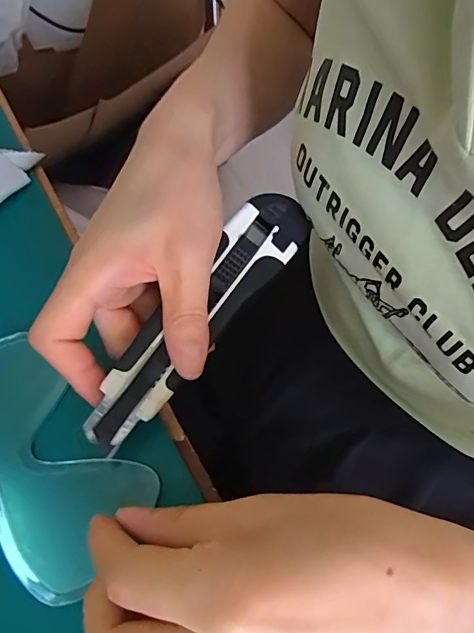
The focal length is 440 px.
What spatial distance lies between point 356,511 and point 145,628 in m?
0.082

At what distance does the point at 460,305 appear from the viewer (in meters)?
0.173

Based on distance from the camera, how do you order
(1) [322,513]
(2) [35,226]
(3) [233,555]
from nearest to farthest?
(3) [233,555], (1) [322,513], (2) [35,226]

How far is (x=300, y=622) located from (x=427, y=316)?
0.125 m

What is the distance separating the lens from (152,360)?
0.219 m

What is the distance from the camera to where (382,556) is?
14.0 centimetres

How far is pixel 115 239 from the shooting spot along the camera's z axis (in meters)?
0.199

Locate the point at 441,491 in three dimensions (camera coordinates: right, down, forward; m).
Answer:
(0.146, 0.125, 0.299)

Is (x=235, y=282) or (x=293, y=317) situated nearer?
(x=235, y=282)

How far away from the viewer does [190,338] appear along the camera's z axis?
20.9 cm

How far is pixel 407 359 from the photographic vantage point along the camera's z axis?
0.847 ft

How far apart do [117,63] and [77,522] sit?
1229 millimetres

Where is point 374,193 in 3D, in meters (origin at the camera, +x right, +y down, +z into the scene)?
(0.059, -0.051, 0.192)

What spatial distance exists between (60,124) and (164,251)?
2.824ft

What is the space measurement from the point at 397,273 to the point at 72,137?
3.249 ft

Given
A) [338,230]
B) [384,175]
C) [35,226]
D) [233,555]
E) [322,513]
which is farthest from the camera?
[35,226]

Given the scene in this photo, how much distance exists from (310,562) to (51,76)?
1.182 meters

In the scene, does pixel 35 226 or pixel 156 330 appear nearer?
pixel 156 330

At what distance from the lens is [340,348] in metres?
0.322

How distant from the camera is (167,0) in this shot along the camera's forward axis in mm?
1247

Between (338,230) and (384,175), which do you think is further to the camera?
(338,230)

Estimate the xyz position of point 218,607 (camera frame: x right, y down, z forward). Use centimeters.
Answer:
(-0.5, 8.1, 11.8)

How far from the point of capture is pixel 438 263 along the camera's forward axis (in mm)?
177
